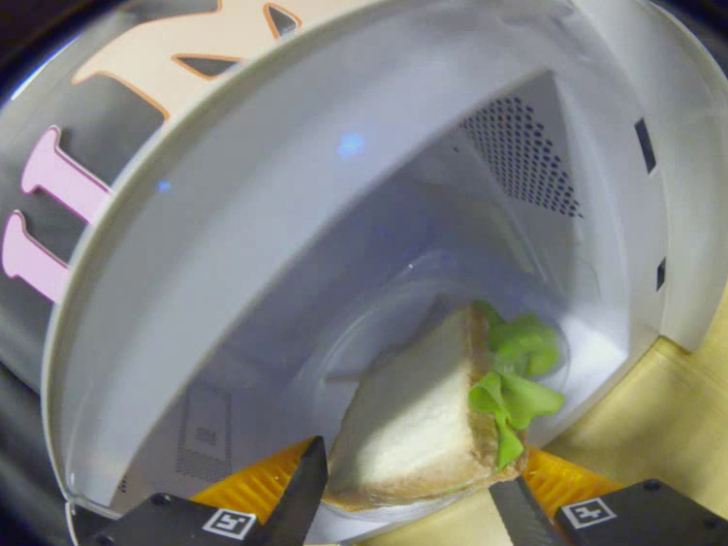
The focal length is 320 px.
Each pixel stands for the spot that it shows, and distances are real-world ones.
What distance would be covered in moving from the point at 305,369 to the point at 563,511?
0.32 metres

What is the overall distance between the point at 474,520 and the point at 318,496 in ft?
0.47

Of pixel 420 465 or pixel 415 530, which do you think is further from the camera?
pixel 415 530

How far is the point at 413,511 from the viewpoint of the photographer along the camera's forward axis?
0.476 ft

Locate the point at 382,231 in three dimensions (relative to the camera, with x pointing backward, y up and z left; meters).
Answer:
(-0.321, 0.049, -0.019)

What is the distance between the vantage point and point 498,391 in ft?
0.31

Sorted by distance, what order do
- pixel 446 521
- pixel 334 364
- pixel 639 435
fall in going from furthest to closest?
pixel 334 364, pixel 446 521, pixel 639 435

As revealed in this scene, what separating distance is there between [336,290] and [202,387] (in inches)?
7.42

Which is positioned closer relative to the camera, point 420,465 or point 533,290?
point 420,465

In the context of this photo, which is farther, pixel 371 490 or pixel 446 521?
pixel 446 521

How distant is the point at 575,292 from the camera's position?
14.4cm

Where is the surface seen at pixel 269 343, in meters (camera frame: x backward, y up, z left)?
(-0.317, -0.084, 0.103)

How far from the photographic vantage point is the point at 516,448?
0.255ft

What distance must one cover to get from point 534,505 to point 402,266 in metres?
0.30

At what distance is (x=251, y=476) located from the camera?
0.287 feet

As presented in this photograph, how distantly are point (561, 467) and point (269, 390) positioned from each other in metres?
0.31

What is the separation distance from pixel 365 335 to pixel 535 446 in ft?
0.66

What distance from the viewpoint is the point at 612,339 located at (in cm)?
13.9

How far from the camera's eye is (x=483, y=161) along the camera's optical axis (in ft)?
0.41

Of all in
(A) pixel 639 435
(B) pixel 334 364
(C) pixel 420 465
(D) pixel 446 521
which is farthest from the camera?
(B) pixel 334 364

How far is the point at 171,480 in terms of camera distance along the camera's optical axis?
5.15 inches

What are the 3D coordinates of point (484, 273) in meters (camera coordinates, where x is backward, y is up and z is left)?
(-0.260, 0.002, -0.105)

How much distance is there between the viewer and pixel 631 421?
0.13 metres
